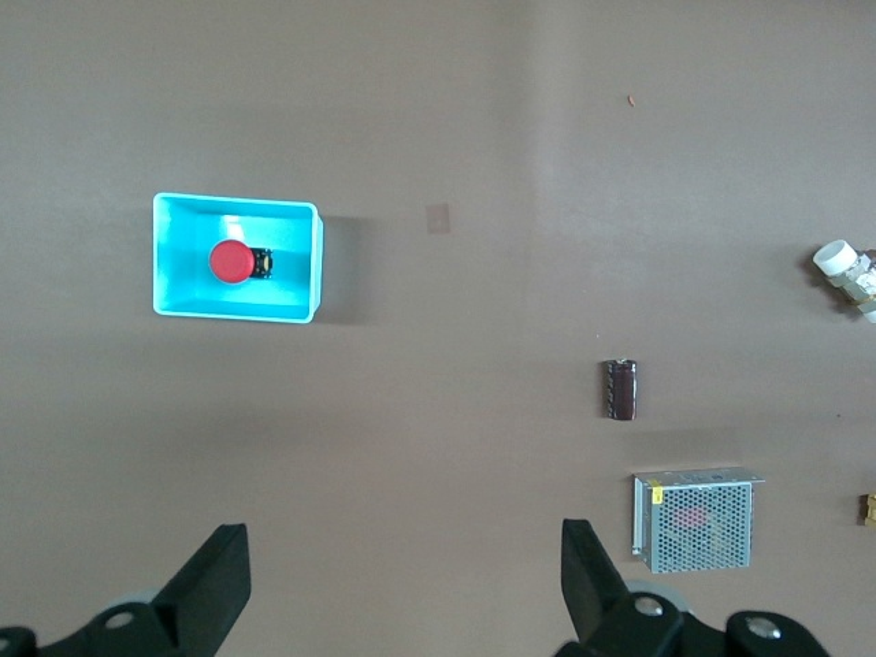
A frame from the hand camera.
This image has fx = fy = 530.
Input: Distance the end effector must still advance to come level with the red button at [230, 262]? Measure in m. A rough figure will do.
Output: 0.32 m.
Input: Tell me the sideways distance I'd have to cover to line up with the red button at [230, 262]. Measure in m. A rough figure will do.
Output: Left: 0.18 m.
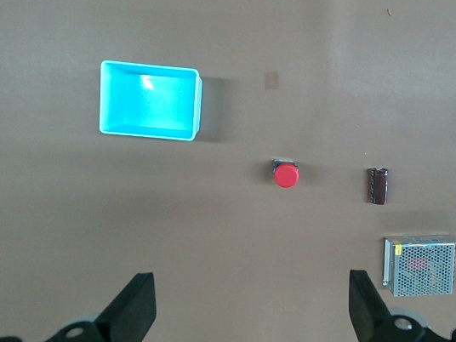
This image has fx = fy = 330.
Input: Distance the end effector must still advance to come level with the cyan box at [151, 130]? Measure in m. A rough figure will do.
Output: 0.38 m.
Input: Tell me the sideways distance I'd have to cover to line up with the cyan box at [151, 130]. Measure in m. A rough figure will do.
Output: Left: 0.19 m.
